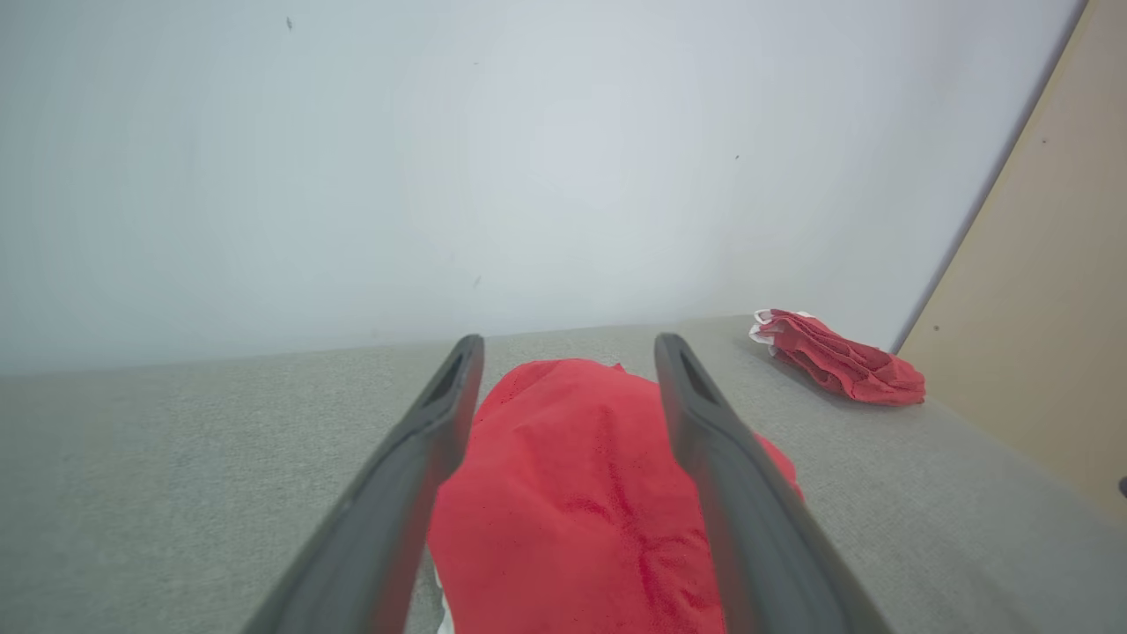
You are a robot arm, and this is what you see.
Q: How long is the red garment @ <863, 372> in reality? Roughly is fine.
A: About 18 centimetres.
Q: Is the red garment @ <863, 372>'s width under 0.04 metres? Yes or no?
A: No.
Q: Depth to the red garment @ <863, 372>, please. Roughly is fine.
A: About 39 centimetres.
